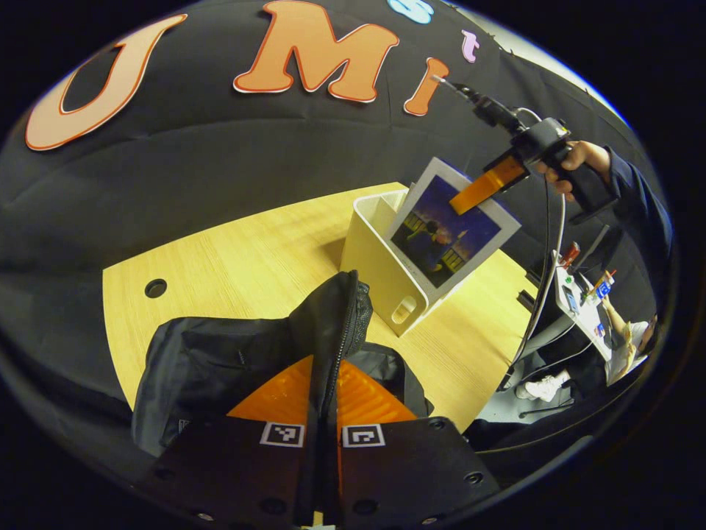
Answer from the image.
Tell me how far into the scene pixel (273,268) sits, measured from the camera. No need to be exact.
51 centimeters
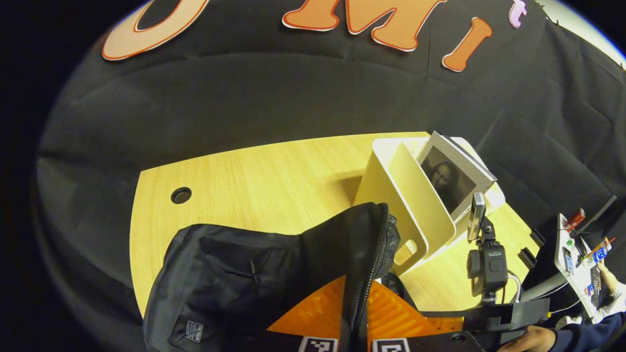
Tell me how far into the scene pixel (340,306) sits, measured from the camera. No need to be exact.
9 centimeters
